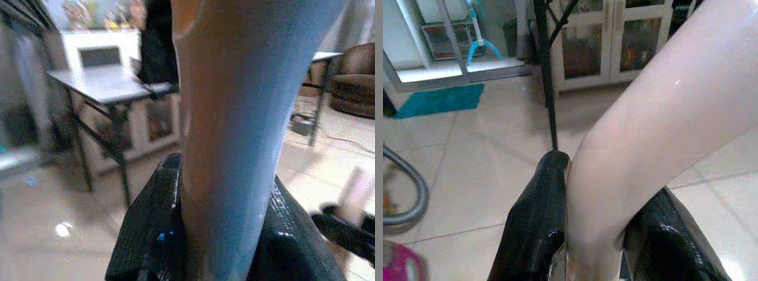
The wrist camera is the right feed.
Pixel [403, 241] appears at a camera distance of 0.775 m.
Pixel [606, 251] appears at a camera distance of 0.070 m.
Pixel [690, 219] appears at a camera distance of 0.063 m.
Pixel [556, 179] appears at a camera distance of 0.068 m.
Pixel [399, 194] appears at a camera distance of 0.910 m.
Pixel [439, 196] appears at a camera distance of 0.892 m.
